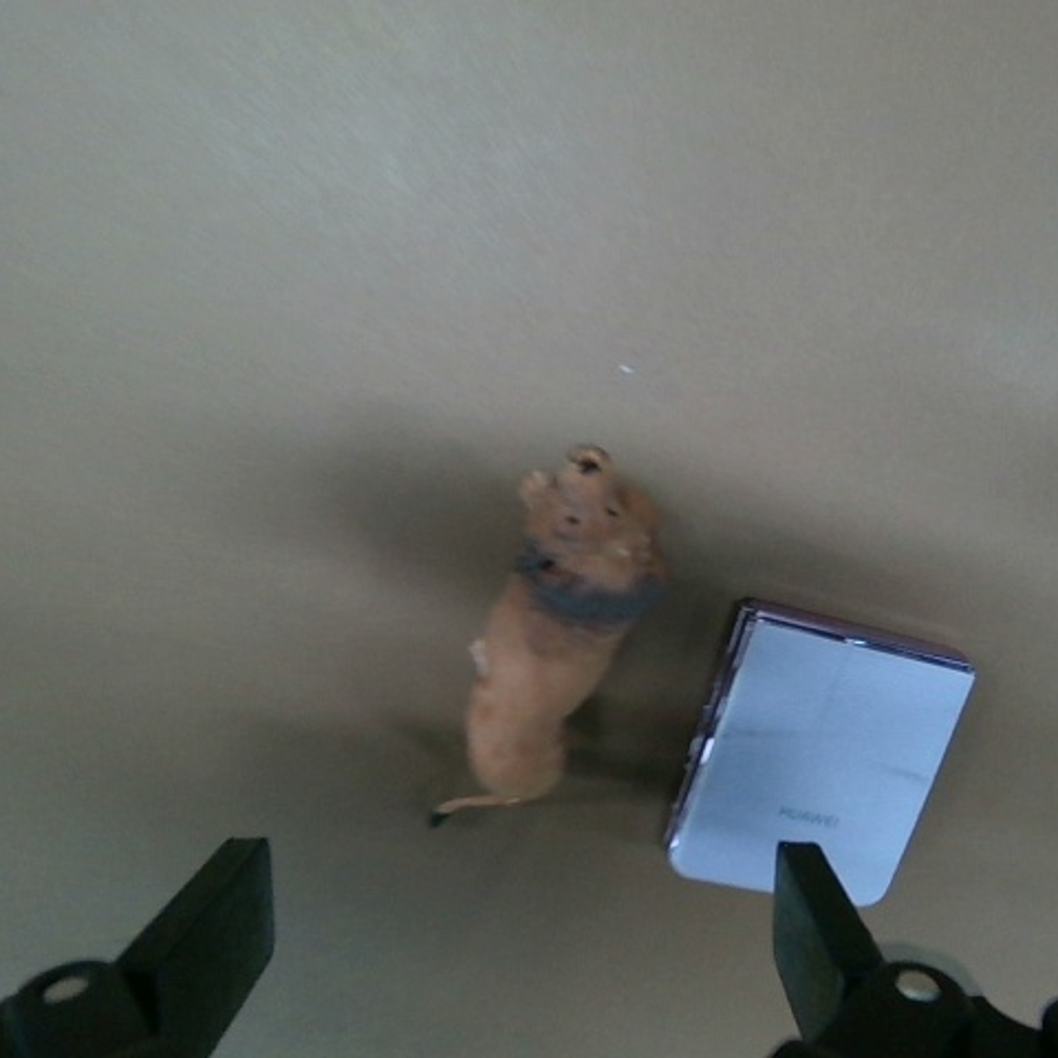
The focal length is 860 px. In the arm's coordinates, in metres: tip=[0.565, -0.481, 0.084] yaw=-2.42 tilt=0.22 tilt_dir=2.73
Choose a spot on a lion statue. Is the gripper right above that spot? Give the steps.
Lion statue: pixel (556, 651)
Spot straight below the gripper: (519, 743)
Error right in the image ~ 0.010 m
Error up in the image ~ 0.026 m
Image right, in the arm's axes = (cos(yaw), sin(yaw)) = (cos(-2.42), sin(-2.42)) = (-0.751, -0.661)
Image up, in the arm's axes = (-sin(yaw), cos(yaw)) = (0.661, -0.751)
Move = error right * image right + error up * image up = 0.010 * (-0.751, -0.661) + 0.026 * (0.661, -0.751) = (0.010, -0.026) m
New position = tip + move = (0.565, -0.481) + (0.010, -0.026) = (0.575, -0.507) m
Length of the move = sqrt(0.010**2 + (-0.026)**2) = 0.028 m
Lined up (within 0.02 m)? 0.028 >= 0.02, so no
